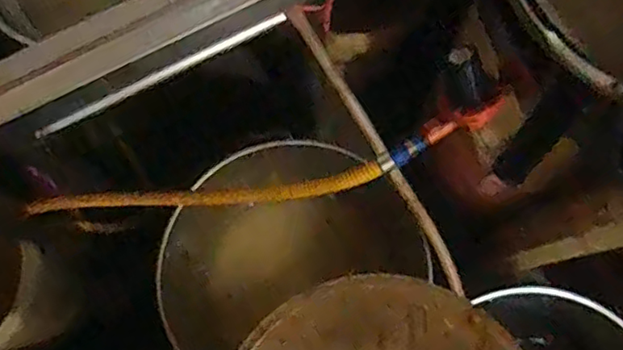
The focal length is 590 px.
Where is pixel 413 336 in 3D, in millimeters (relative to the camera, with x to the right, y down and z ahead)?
(104, 165, 604)

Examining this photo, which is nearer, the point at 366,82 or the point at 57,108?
the point at 57,108

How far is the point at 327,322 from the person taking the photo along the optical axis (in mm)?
617

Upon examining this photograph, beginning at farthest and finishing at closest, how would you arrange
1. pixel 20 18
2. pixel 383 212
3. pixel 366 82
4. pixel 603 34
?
pixel 383 212
pixel 366 82
pixel 20 18
pixel 603 34

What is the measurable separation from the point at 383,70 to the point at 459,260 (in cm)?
36.2

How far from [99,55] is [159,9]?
0.259 feet

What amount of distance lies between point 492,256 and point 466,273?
0.05 metres

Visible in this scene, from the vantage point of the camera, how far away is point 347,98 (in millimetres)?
843

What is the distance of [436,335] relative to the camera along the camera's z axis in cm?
59.9

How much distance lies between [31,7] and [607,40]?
78.9 cm

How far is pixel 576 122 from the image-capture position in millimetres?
671

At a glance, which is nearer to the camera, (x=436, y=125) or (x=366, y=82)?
(x=436, y=125)

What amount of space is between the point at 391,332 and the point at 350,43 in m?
0.62

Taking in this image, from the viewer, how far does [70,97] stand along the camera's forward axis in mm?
620

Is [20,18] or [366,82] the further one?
[366,82]

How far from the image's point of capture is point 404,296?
611 mm

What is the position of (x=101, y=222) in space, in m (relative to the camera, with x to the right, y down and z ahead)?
(-0.389, 0.087, 1.095)

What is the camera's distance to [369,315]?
24.17 inches

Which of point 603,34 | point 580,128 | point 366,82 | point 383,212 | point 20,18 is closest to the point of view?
point 603,34

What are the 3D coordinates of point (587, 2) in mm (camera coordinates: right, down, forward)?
(273, -171, 588)

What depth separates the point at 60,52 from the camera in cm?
61.3

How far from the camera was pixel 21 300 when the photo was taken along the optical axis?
0.98 meters

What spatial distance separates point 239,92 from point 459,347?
914 millimetres
